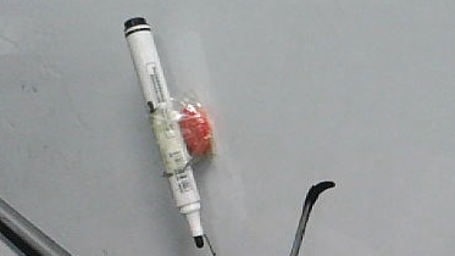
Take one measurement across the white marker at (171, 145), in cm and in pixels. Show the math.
Actual size ≈ 13.6 cm
Endpoints: (135, 19), (201, 246)
Size in pixels = √((201 − 135)² + (246 − 19)²) = 236 px
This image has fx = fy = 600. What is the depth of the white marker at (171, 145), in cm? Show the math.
Depth = focal length × actual size / size in pixels = 600 × 13.6 / 236 = 34.6 cm
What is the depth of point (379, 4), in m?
0.259
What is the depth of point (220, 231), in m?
0.355
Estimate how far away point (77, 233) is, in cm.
46.8
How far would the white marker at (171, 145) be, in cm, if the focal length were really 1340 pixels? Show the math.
Depth = focal length × actual size / size in pixels = 1340 × 13.6 / 236 = 77.2 cm
